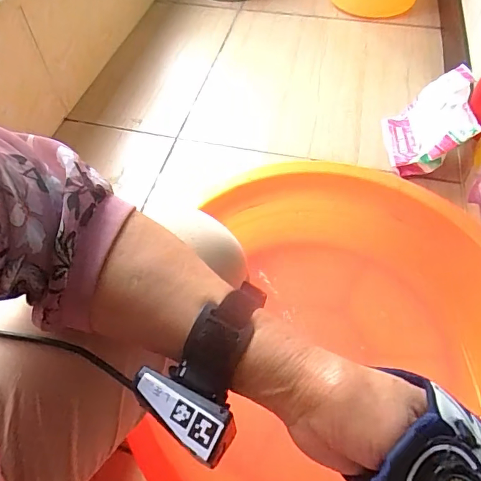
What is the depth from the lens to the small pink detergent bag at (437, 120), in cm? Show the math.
Edges: (387, 153), (475, 82)
True size across the view ≈ 22.4 cm
Size in pixels = √((475 − 387)² + (153 − 82)²) = 113 px
Focal length ≈ 430 px
Distance = focal length × true size ÷ size in pixels = 430 × 22.4 ÷ 113 = 85.2 cm
